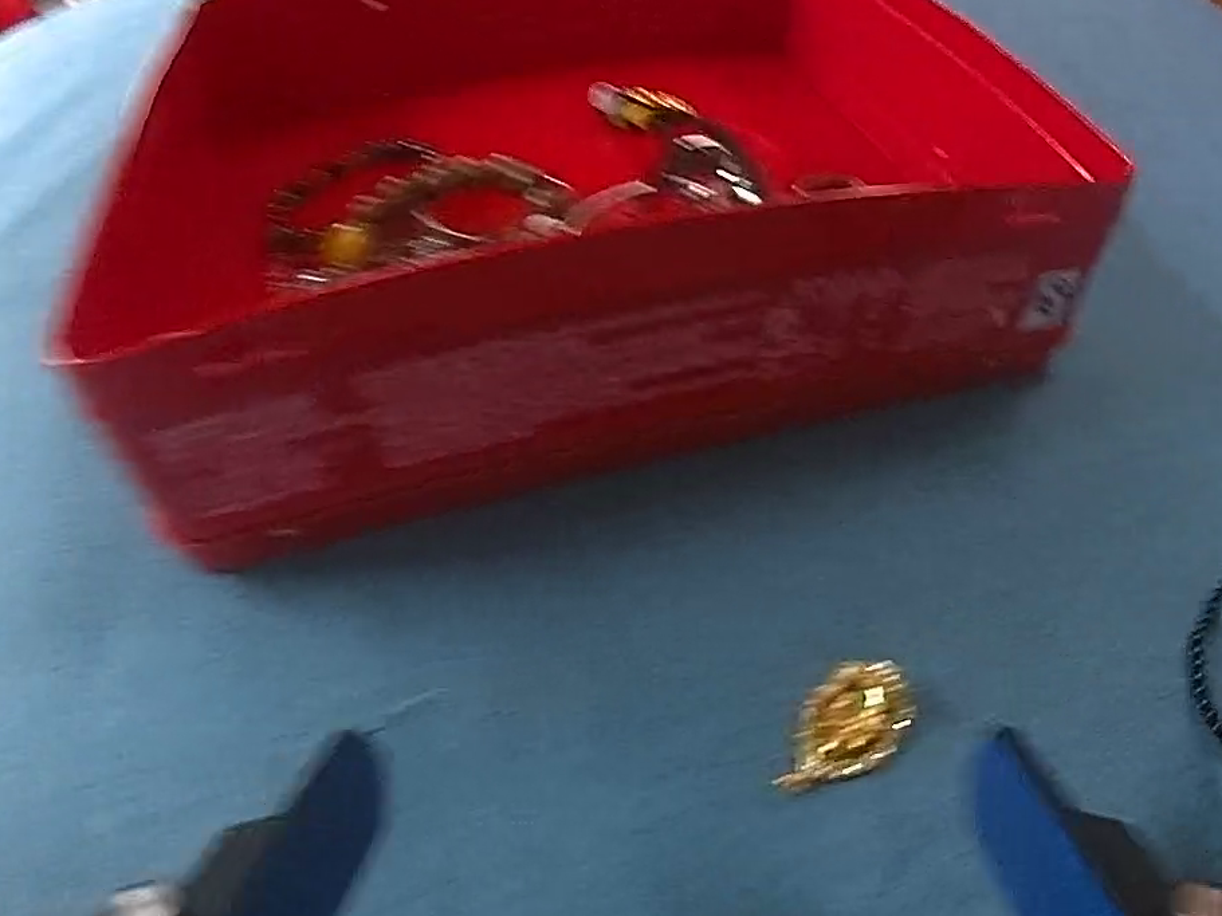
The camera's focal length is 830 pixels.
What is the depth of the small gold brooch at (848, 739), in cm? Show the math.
Real size ~ 2.6 cm
Edge pixels: (834, 782), (876, 661)
Size in the image = sqrt((876 - 834)**2 + (782 - 661)**2) = 128 px
Depth = focal length * real size / size in the image = 830 * 2.6 / 128 = 16.9 cm
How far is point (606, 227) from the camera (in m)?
0.138
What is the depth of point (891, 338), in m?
0.188
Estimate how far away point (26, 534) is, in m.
0.173
